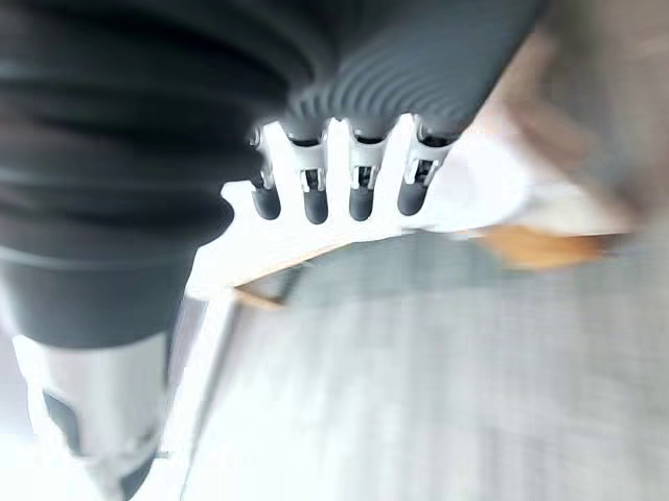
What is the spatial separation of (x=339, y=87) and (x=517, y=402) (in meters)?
0.689

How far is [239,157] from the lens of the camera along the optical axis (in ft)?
0.206

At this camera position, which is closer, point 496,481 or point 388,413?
point 496,481

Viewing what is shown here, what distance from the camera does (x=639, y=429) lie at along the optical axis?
17.94 inches

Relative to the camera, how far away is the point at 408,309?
0.873 metres

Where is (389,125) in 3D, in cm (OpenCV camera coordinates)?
(2.3, -4.6, 10.8)

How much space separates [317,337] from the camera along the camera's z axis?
116.9cm

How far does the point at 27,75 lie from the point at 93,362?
0.050 meters

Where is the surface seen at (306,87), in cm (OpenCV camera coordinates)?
(-0.2, -3.6, 6.6)

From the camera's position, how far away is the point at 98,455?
7.7cm

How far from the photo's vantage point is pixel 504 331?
657 millimetres

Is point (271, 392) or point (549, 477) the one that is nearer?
point (549, 477)

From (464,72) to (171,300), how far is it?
0.080 metres

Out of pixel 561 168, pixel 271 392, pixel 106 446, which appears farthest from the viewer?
pixel 271 392

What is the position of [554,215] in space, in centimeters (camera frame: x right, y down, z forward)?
(29.6, -6.5, 41.5)

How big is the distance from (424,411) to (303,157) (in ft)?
2.432

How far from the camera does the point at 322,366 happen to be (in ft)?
3.578

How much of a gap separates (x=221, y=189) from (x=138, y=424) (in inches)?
2.44

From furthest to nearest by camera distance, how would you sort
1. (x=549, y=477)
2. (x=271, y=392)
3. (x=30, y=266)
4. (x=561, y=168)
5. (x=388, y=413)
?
(x=271, y=392), (x=388, y=413), (x=549, y=477), (x=561, y=168), (x=30, y=266)

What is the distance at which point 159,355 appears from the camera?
0.236 feet

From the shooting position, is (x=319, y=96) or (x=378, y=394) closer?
(x=319, y=96)

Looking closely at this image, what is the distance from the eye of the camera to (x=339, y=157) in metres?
0.377

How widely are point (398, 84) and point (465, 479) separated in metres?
0.745
